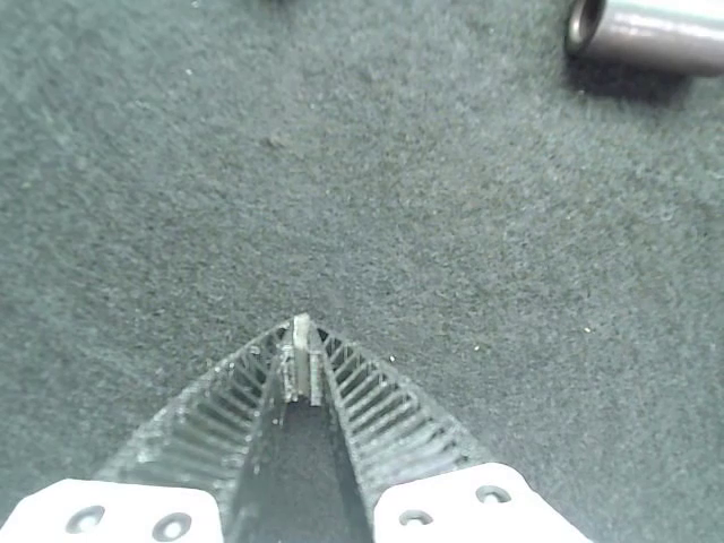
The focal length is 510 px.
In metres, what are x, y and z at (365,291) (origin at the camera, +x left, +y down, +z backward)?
(-0.001, 0.005, -0.118)

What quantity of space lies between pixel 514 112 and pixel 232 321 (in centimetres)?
7.9

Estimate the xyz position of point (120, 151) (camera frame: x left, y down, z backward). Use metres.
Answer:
(0.052, -0.026, -0.111)

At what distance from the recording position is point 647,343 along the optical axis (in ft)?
0.400

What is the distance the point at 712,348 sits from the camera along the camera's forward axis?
4.82 inches

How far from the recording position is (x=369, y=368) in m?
0.104

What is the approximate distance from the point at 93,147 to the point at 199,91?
0.026m

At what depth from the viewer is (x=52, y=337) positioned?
11.8 centimetres

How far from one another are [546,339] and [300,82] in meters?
0.081

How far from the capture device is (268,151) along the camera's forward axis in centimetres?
11.2

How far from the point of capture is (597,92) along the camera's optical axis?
112 mm

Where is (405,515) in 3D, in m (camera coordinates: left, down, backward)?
(-0.006, 0.032, -0.068)

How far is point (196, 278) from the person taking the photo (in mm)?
116

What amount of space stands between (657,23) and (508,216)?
0.046 meters

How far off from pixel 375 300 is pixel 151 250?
0.170 feet

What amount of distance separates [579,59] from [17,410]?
0.151 m

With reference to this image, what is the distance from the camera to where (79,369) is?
0.119 m

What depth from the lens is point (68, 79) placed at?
0.356 feet
